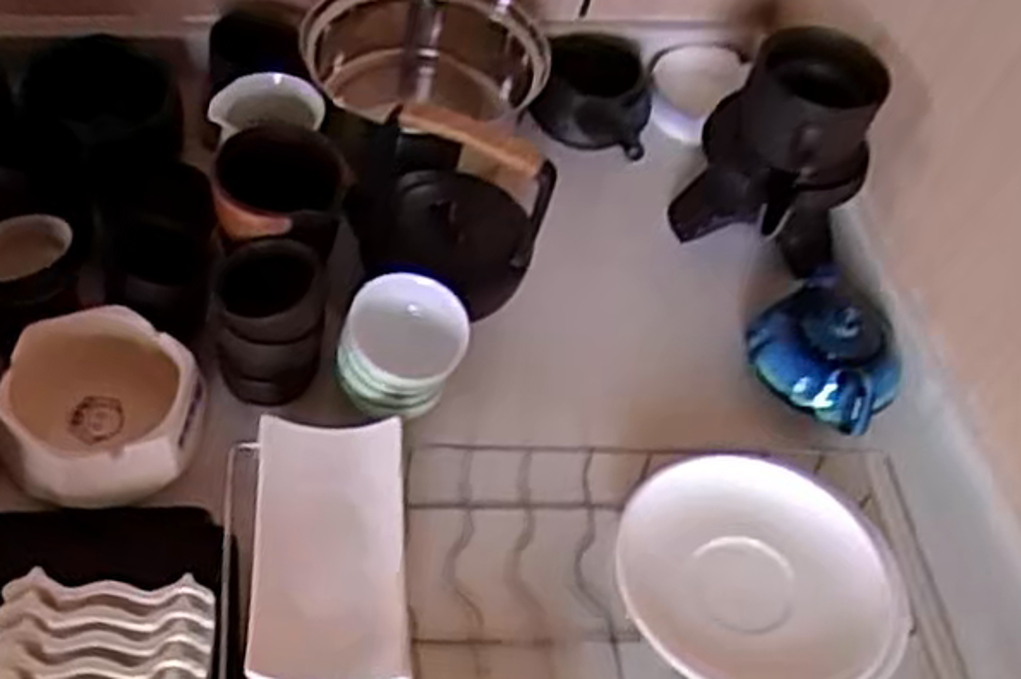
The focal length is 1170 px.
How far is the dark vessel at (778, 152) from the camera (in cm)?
75.3
